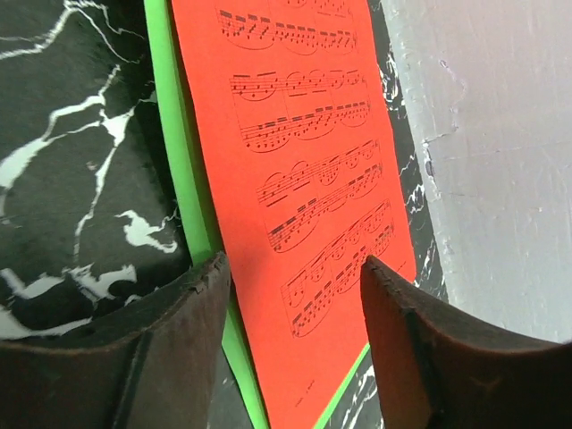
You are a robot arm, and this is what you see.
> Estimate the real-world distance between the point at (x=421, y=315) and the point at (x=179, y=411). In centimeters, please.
6.0 cm
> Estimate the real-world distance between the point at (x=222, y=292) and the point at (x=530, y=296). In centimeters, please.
38.2 cm
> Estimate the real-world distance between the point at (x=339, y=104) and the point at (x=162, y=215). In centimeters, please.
14.6 cm
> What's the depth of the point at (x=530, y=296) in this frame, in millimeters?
392 mm
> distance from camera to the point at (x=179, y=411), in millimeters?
89 mm
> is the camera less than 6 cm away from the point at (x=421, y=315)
No
